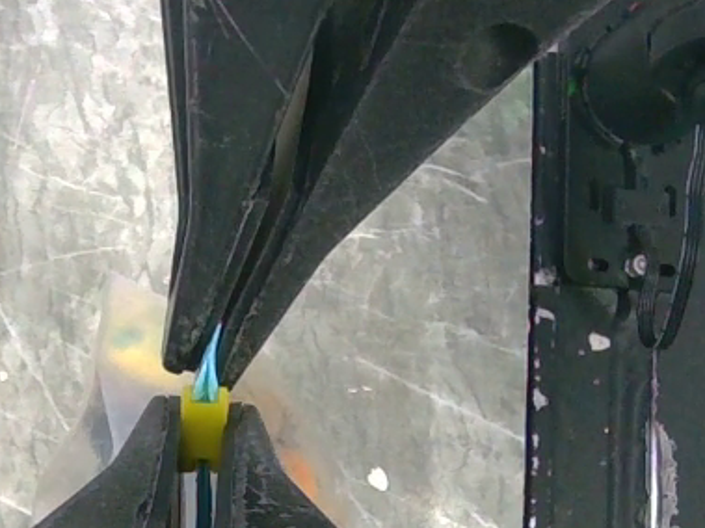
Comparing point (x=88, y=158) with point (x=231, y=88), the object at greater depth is point (x=88, y=158).
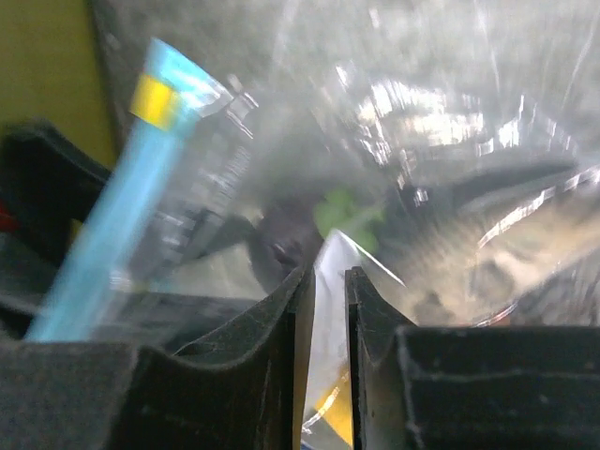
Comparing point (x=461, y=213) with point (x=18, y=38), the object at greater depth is point (x=18, y=38).
